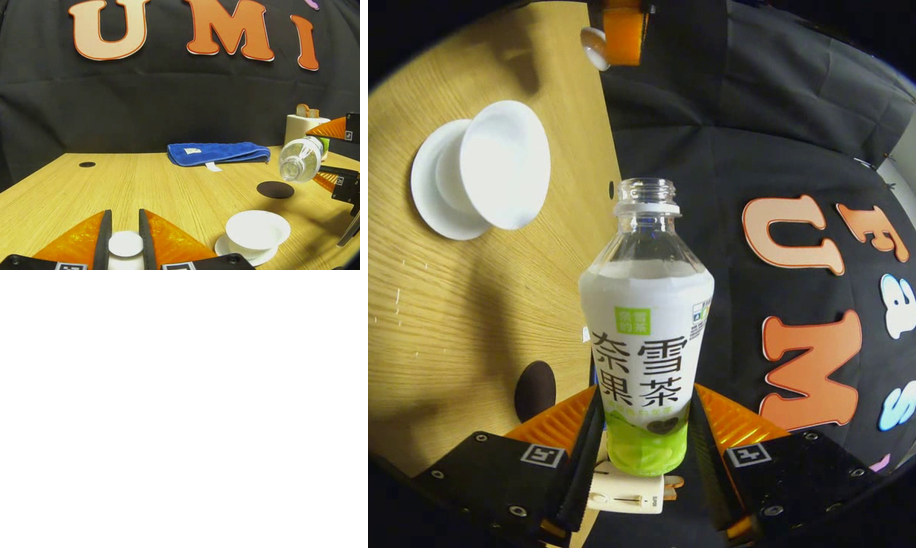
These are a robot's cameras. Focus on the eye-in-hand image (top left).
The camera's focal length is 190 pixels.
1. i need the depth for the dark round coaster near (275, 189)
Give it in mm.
Its depth is about 408 millimetres.
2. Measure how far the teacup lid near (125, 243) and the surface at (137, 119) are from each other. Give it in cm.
Looks like 60.8 centimetres.
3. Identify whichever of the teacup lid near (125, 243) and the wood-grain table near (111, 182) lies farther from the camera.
the wood-grain table
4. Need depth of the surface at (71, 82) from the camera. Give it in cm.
Somewhere near 57.9 centimetres.
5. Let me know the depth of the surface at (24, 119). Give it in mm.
Its depth is about 520 millimetres.
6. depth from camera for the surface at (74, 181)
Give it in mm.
415 millimetres or so.
